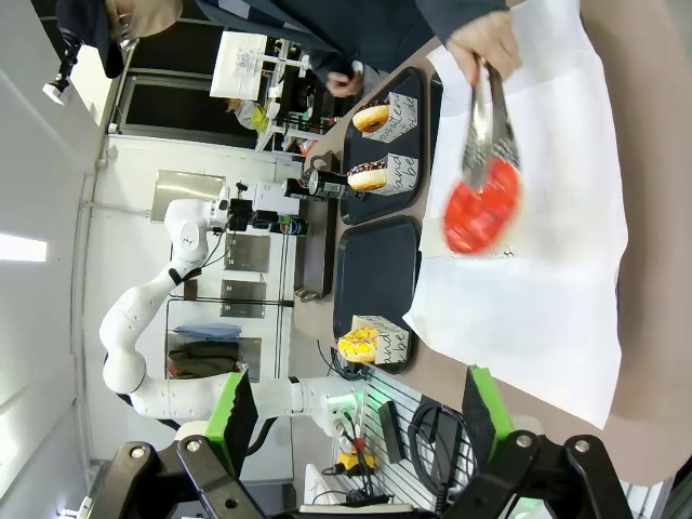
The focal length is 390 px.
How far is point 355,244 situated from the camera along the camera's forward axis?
797 mm

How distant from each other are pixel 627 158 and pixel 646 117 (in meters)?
0.042

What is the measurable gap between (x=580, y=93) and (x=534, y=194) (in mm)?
116

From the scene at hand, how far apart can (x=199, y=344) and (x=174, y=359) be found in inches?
10.66

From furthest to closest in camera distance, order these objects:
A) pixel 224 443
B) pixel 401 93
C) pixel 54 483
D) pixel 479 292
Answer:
pixel 54 483
pixel 401 93
pixel 479 292
pixel 224 443

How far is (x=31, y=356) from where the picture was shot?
7.296 feet

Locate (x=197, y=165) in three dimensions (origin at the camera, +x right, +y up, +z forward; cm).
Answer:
(-131.3, 97.3, 338.0)

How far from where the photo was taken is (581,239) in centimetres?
31.0

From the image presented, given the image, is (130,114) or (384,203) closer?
(384,203)

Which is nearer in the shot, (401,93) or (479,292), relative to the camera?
(479,292)

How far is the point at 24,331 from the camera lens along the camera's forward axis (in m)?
2.138

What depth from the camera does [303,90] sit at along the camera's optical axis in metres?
2.426

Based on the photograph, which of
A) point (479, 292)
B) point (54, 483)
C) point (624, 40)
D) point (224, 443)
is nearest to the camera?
point (224, 443)

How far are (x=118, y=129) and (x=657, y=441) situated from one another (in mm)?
4056

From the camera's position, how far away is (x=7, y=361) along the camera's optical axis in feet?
6.241

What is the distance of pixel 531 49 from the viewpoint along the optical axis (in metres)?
0.346

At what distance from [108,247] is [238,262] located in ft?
4.082

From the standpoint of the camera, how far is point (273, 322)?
3.454 metres

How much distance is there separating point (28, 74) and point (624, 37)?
9.806ft

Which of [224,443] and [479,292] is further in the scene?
[479,292]

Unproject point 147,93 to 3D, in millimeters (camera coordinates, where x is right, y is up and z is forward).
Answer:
(-1856, 1718, 3225)

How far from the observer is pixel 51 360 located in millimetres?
2507

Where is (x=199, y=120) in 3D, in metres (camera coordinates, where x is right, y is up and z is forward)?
(-1.326, 1.425, 3.376)
